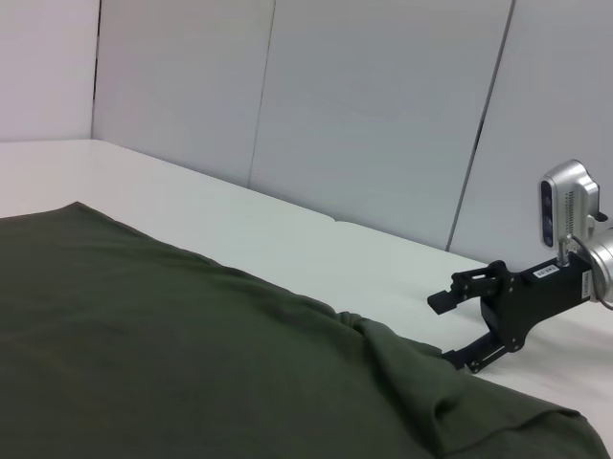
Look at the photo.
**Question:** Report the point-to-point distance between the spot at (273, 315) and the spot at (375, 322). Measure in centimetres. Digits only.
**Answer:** 9.9

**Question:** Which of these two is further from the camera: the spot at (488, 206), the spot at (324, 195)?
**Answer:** spot at (324, 195)

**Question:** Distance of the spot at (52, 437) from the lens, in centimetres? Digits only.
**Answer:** 35.9

